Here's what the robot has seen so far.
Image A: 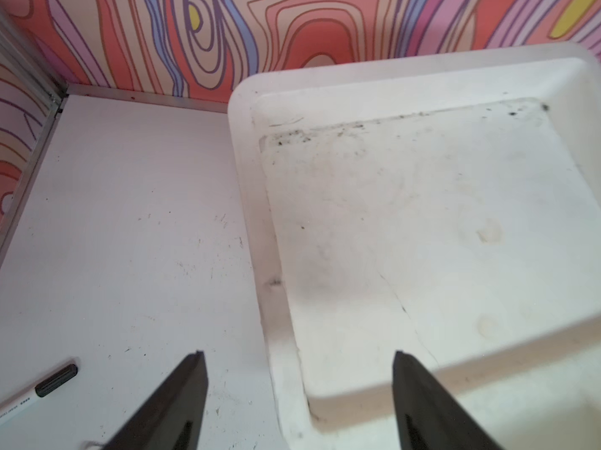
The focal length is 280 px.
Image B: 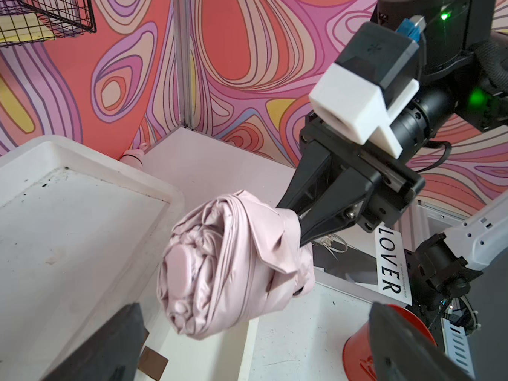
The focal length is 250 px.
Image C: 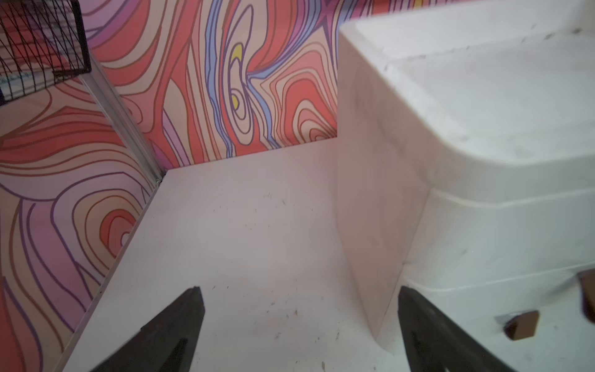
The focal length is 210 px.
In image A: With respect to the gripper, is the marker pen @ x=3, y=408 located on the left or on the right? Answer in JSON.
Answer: {"estimate": "left"}
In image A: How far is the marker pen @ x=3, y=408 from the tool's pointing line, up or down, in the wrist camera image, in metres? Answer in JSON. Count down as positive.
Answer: {"down_m": 0.240}
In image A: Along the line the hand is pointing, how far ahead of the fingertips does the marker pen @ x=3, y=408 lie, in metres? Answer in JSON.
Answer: {"estimate_m": 0.127}
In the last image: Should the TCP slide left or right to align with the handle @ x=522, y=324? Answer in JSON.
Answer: {"estimate": "right"}
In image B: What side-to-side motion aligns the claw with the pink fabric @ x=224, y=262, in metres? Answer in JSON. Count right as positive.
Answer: {"right_m": -0.015}
